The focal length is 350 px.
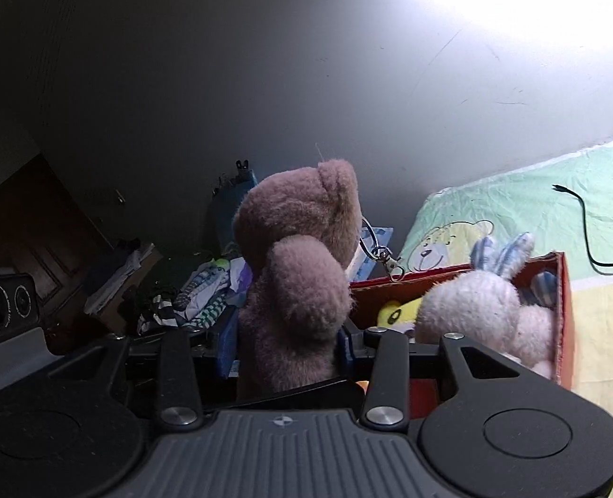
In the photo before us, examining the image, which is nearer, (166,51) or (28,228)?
(166,51)

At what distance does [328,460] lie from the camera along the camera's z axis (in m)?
0.048

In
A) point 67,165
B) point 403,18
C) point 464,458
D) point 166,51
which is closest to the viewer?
point 464,458

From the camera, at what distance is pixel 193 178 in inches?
46.10

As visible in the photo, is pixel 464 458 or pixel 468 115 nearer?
pixel 464 458

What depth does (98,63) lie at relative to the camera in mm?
1024

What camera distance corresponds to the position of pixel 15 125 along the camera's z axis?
1.862m

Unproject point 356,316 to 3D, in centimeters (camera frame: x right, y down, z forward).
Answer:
(6.0, 8.2, 41.8)

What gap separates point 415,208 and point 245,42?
558 millimetres

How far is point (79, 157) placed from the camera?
5.381ft

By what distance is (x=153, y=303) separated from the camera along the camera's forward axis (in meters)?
0.846

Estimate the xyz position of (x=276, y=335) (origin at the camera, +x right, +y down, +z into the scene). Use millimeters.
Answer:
(-10, 30, 121)

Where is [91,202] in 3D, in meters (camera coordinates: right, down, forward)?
(-1.385, -0.284, 1.954)

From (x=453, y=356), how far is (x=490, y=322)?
0.137 metres

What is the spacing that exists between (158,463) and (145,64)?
1.167 meters

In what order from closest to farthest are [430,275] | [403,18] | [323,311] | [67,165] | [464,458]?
[464,458], [323,311], [430,275], [403,18], [67,165]

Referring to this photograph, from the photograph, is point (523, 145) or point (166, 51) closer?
point (523, 145)

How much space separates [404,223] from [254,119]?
1.519 feet

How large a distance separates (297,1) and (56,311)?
2457 mm

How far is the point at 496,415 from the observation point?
5.5cm

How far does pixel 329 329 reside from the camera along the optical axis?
0.375 ft

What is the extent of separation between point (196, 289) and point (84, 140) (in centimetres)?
123.2

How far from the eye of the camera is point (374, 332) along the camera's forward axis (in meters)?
0.103
